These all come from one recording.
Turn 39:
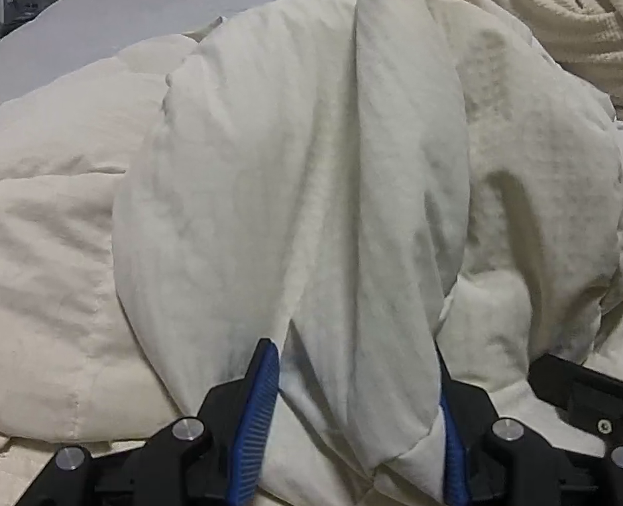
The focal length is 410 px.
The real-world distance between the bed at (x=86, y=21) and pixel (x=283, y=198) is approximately 68.8 centimetres.
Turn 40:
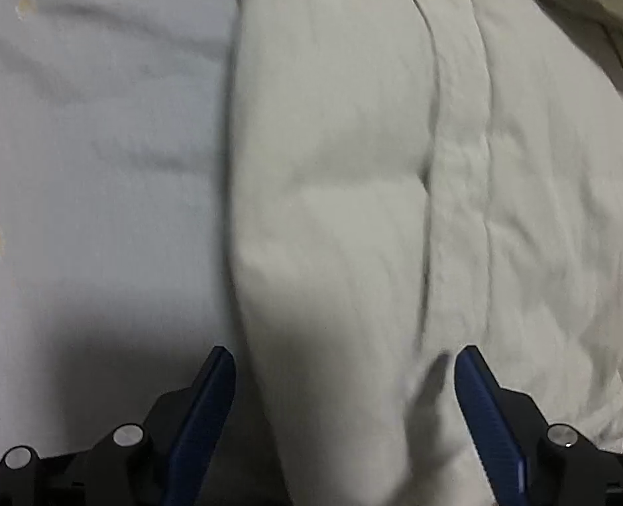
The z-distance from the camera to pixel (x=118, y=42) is 14.3 centimetres.
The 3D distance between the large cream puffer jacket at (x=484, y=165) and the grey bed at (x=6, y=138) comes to 19.1 centimetres.
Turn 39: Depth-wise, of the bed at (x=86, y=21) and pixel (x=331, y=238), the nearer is pixel (x=331, y=238).
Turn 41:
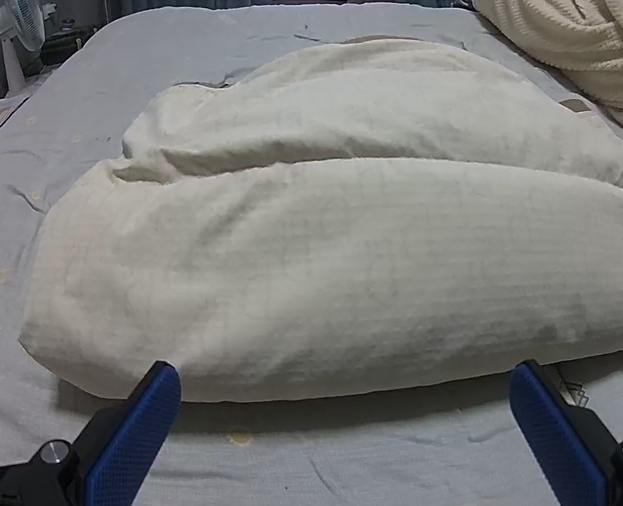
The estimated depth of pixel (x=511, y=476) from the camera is 18.3 centimetres.
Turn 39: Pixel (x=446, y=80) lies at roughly 11.5 centimetres from the camera.
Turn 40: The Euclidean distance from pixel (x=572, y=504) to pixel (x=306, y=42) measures 14.3 centimetres.
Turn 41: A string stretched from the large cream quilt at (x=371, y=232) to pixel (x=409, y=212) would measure 2.1 centimetres.
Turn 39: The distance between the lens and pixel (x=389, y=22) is 12.4 centimetres.
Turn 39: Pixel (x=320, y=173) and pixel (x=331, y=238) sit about 2.3 centimetres from each other.
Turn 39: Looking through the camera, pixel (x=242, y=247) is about 11.9 centimetres away.
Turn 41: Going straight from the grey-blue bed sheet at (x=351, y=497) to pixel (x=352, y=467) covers 1.7 centimetres.
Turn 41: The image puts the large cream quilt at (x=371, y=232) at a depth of 18.6 centimetres.
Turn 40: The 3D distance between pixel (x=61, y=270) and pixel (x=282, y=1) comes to 12.5 centimetres.
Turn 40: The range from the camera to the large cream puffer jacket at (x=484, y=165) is 13.7 centimetres.
